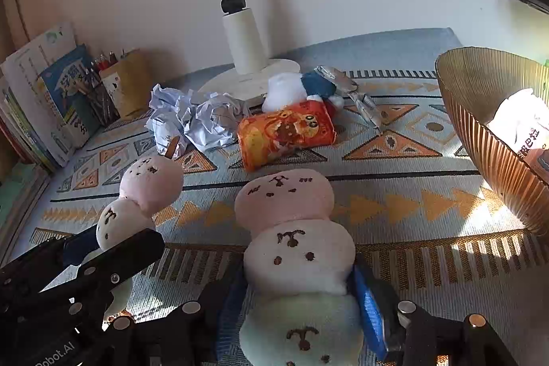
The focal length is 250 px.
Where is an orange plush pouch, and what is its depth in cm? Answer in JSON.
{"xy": [265, 136], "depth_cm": 19.6}
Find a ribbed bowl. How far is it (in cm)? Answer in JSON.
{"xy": [476, 78], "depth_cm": 18.1}
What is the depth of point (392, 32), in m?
0.31
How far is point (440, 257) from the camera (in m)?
0.12
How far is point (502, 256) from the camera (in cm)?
11.2
